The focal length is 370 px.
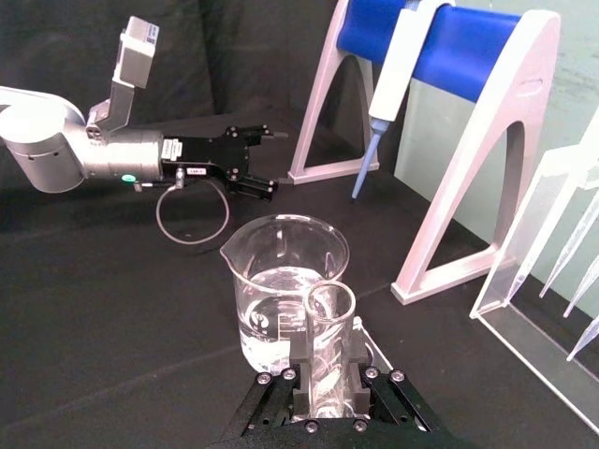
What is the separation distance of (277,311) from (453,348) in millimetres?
198

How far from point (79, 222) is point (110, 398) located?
0.281 meters

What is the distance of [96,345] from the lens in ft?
1.139

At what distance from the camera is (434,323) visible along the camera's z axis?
0.382 m

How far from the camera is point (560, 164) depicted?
278 millimetres

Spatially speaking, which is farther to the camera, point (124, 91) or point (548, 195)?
point (124, 91)

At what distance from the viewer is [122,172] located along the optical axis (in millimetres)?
400

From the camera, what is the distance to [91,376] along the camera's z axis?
32.2 centimetres

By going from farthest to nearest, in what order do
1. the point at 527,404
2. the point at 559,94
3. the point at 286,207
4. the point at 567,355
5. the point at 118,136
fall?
the point at 559,94
the point at 286,207
the point at 118,136
the point at 567,355
the point at 527,404

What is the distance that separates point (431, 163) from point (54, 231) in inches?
31.61

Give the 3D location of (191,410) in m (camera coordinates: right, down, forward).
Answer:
(-0.089, 0.153, 0.302)

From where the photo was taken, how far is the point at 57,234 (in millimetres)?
477

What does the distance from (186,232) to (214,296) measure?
0.413ft

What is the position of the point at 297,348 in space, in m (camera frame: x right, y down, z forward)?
(-0.001, 0.049, 0.146)

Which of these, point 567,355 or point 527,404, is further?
point 567,355

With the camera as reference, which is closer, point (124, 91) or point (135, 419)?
point (135, 419)

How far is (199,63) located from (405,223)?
1.817 ft

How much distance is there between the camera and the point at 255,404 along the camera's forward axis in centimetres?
12.3

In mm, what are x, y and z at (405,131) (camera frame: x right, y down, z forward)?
(279, -245, 959)

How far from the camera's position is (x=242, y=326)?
11.97 inches

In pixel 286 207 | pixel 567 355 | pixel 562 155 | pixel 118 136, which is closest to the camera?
pixel 562 155

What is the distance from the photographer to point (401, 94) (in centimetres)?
38.1

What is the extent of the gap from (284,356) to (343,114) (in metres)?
0.780
